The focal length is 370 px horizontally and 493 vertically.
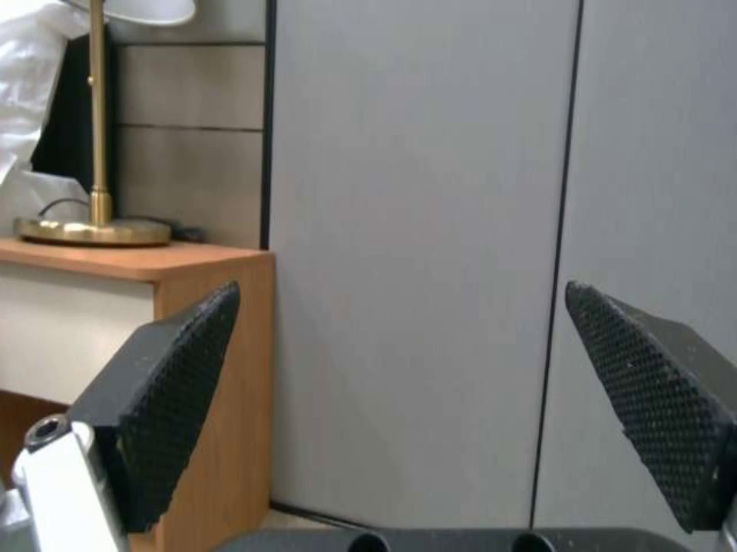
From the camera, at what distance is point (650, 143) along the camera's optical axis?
60.2cm

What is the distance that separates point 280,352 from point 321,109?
393 mm

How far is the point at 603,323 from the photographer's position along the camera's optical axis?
0.343 feet

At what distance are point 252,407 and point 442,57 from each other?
61.4cm

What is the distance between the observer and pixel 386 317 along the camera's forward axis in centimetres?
74.9

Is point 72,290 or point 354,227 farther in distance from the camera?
point 354,227

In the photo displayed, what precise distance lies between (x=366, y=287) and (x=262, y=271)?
0.205m

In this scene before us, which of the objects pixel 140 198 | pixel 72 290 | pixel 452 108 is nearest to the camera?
pixel 72 290

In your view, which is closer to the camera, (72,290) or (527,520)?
(72,290)

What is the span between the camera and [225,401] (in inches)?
25.45

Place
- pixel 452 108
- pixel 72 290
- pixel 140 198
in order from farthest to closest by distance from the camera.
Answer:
pixel 140 198 → pixel 452 108 → pixel 72 290

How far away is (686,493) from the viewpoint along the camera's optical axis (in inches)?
3.13

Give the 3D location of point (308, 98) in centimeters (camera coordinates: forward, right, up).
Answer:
(72.6, -11.6, 26.0)

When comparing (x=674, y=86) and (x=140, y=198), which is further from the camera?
(x=140, y=198)

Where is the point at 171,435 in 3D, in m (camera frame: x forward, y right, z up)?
(0.088, -0.046, -0.028)

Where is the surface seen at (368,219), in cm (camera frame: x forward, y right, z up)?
(73.1, 0.1, 8.3)

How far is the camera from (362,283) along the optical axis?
751 millimetres

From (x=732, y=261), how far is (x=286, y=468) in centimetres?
89.0

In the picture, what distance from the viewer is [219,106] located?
2.528 feet

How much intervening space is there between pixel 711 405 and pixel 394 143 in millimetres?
659

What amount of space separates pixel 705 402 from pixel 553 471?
2.463 feet

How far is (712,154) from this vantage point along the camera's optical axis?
58.4 cm

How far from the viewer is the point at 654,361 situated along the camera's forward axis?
0.087 m
